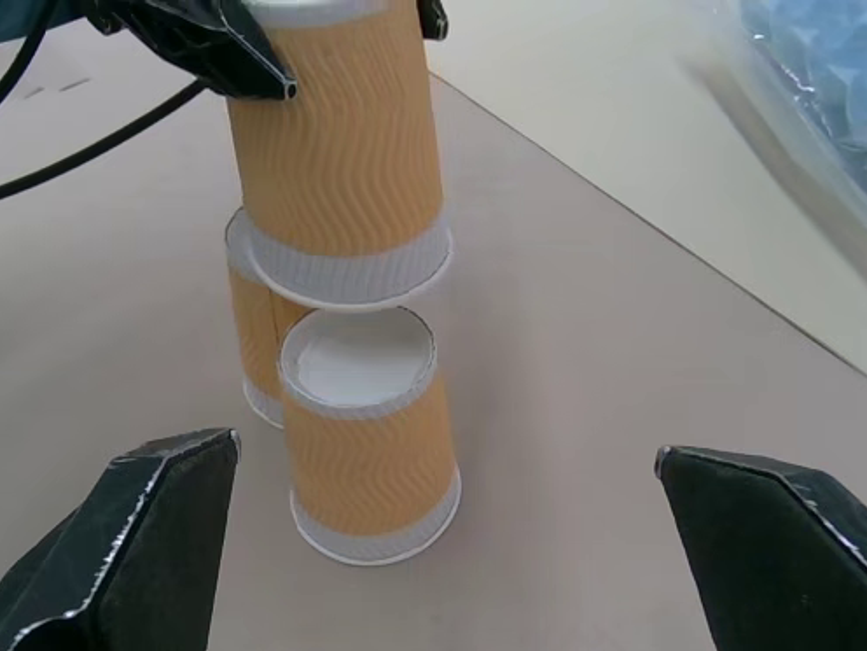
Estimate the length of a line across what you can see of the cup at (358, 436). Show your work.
True size ≈ 5.6 cm
Edges: (287, 443), (449, 429)
Apparent size = √((449 - 287)² + (443 - 429)²) = 163 px
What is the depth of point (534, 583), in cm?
26.2
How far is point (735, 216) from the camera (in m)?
0.41
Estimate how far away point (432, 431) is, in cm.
23.3
